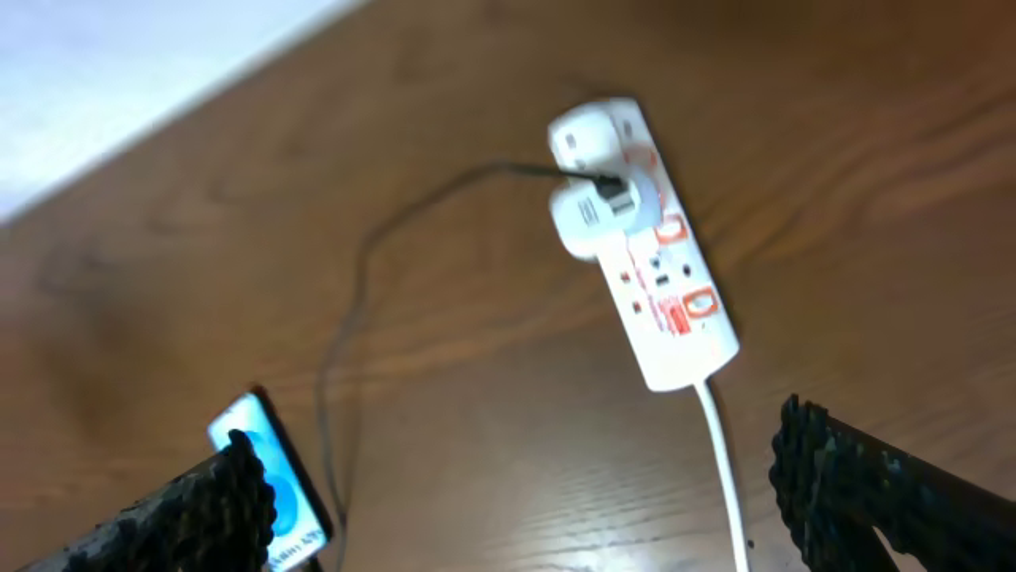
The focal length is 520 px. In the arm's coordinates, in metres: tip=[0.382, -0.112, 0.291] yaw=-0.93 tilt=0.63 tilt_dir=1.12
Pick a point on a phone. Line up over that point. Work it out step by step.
Phone: pixel (302, 526)
Where the gripper would land: (637, 381)
Gap right in the image ≈ -0.295 m
Gap up in the image ≈ -0.137 m
Image right, in the arm's axes = (cos(yaw), sin(yaw)) = (cos(-0.93), sin(-0.93)) = (0.598, -0.802)
Image up, in the arm's axes = (-sin(yaw), cos(yaw)) = (0.802, 0.598)
Move = gap right × image right + gap up × image up = -0.295 × (0.598, -0.802) + (-0.137) × (0.802, 0.598) = (-0.286, 0.155) m
Target = tip + move = (0.382, -0.112) + (-0.286, 0.155) = (0.096, 0.043) m
Length of the move = √((-0.286)² + 0.155²) = 0.325 m
Lined up to begin with (within 0.02 m)? 0.325 ≥ 0.02, so no
